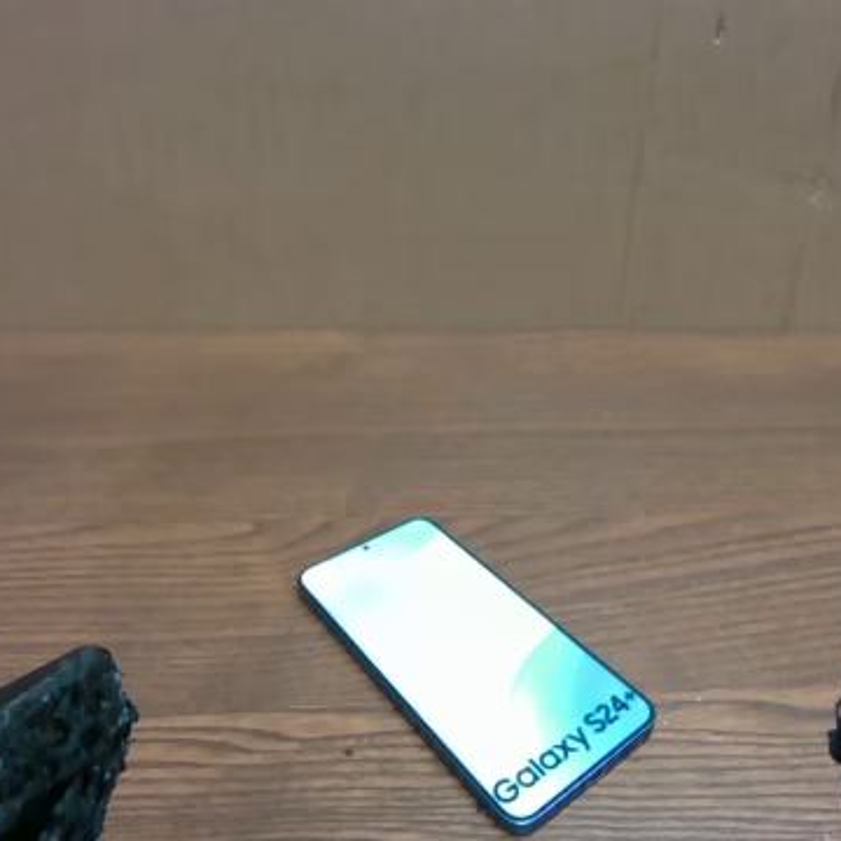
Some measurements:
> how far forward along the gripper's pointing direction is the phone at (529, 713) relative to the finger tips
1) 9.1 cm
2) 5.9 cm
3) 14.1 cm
3
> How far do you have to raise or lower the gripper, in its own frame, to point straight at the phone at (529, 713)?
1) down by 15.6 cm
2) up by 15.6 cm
1
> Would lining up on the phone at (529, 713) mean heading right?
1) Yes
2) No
1
